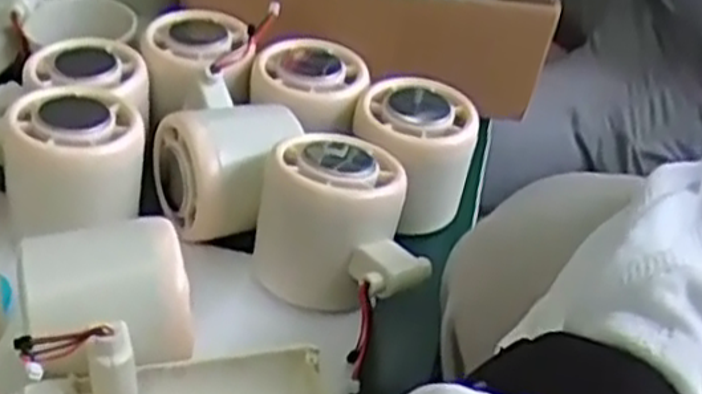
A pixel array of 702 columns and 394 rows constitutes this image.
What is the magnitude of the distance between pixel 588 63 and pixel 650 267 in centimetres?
79.4

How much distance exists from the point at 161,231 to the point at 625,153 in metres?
0.70

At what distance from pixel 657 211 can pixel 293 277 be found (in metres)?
0.16

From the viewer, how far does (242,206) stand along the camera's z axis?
0.38 m

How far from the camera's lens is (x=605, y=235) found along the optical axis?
27.6cm

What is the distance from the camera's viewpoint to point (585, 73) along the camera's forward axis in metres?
0.96

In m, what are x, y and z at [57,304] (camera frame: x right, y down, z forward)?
(-0.095, 0.035, 0.287)

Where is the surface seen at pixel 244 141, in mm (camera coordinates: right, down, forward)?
(-47, -25, 399)

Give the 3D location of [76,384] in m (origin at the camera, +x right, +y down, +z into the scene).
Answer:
(-0.091, 0.062, 0.292)

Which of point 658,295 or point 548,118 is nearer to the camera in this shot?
point 658,295

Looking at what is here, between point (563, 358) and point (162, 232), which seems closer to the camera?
point (563, 358)

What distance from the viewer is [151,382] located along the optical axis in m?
0.30

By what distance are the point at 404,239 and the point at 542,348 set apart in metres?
0.21

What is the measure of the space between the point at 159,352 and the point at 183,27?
0.21 meters

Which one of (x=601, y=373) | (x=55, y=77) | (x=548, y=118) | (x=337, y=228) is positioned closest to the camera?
(x=601, y=373)

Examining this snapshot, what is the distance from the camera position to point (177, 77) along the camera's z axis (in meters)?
0.42

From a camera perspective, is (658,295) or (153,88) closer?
(658,295)

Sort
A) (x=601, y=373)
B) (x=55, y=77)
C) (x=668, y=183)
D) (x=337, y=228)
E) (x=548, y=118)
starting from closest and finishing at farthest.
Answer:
1. (x=601, y=373)
2. (x=668, y=183)
3. (x=337, y=228)
4. (x=55, y=77)
5. (x=548, y=118)

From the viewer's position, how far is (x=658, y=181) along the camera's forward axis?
10.14 inches

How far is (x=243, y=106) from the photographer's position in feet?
1.32

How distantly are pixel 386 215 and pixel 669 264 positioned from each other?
0.15 metres

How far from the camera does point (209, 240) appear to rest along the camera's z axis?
1.275ft

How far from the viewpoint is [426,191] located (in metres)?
0.41
